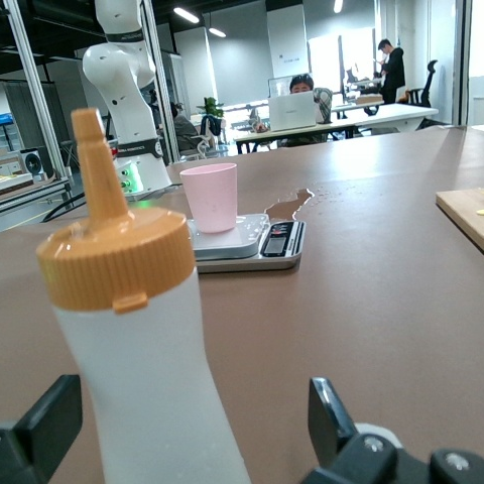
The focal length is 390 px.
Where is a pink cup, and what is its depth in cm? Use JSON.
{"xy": [212, 184], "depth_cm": 49.6}
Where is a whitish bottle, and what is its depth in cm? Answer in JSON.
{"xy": [119, 272], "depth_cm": 11.4}
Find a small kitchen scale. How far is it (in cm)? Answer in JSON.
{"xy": [256, 244], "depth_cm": 48.2}
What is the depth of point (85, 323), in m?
0.119
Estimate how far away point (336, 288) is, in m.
0.407
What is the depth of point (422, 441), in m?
0.219
